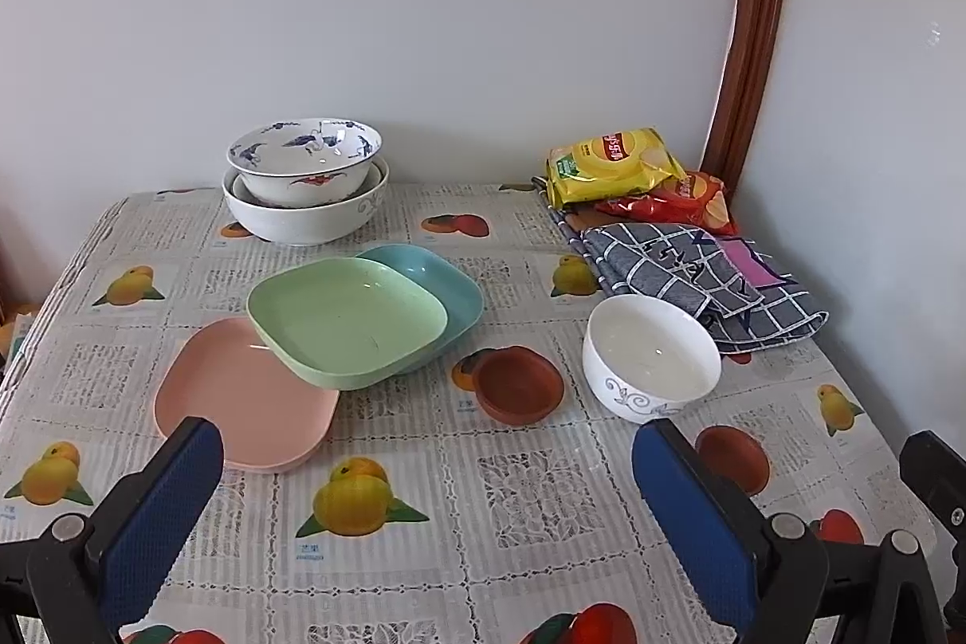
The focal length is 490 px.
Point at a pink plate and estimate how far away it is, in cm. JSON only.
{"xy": [270, 417], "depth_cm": 35.2}
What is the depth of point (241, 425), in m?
0.344
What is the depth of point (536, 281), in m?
0.522
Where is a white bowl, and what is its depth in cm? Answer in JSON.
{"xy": [651, 359], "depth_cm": 41.2}
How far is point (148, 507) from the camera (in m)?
0.072
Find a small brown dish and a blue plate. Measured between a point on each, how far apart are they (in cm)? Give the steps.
Small brown dish: at (518, 388), depth ≈ 37.9 cm
Blue plate: at (421, 265), depth ≈ 49.4 cm
Offset across the image ≈ 12.8 cm
Depth offset = 49.4 - 37.9 = 11.5 cm
Total distance = √(offset across the image² + depth offset²) = √(12.8² + 11.5²) = 17.2 cm
